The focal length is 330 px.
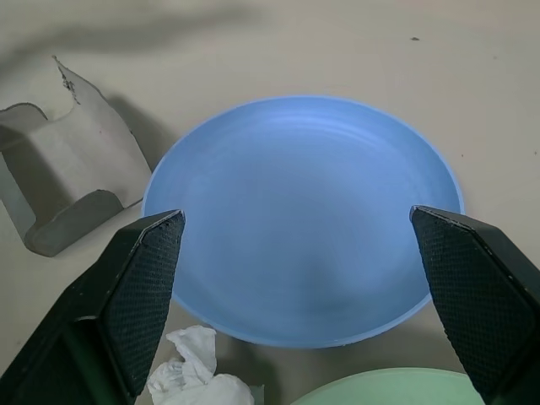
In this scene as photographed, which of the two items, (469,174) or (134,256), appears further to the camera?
(469,174)

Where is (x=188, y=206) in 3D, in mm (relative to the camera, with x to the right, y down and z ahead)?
(-54, 3, 227)

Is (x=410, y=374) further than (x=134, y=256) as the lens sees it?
Yes

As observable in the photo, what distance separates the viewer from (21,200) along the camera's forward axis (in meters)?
0.223

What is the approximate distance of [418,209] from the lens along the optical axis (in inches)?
3.87

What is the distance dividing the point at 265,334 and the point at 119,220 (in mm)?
137

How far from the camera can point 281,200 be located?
0.233 m

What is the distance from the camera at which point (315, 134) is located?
0.879 ft

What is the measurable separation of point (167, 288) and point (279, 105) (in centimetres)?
20.9

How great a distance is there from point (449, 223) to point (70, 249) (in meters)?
0.231

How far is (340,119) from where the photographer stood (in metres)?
0.264

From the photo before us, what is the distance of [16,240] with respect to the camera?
23.4cm

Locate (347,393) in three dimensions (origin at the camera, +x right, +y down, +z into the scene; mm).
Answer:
(32, 78, 136)

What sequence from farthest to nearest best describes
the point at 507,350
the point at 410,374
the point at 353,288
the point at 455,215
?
1. the point at 353,288
2. the point at 410,374
3. the point at 455,215
4. the point at 507,350

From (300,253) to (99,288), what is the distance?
0.154 metres

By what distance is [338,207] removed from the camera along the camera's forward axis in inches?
8.89

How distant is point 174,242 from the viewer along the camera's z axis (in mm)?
94

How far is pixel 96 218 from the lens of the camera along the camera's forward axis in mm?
222

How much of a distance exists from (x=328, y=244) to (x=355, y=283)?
0.096 ft

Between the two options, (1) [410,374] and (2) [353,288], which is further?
(2) [353,288]

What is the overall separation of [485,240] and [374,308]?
0.368ft

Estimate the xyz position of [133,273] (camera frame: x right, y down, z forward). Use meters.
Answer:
(-0.027, 0.015, 0.067)

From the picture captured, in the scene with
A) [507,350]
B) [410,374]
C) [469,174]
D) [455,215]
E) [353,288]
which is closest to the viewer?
[507,350]
